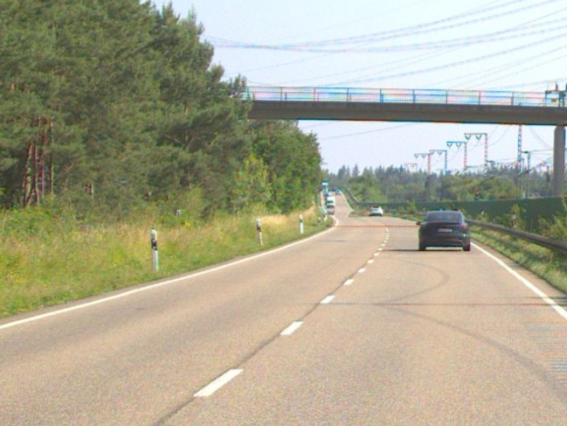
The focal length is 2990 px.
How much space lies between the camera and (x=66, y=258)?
60937 millimetres

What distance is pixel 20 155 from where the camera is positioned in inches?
3149

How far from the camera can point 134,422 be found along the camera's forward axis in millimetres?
21191

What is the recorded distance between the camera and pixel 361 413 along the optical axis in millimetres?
22141

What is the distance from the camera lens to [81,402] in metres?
23.5

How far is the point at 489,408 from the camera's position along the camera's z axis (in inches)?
885

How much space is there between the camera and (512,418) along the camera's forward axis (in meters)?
21.4
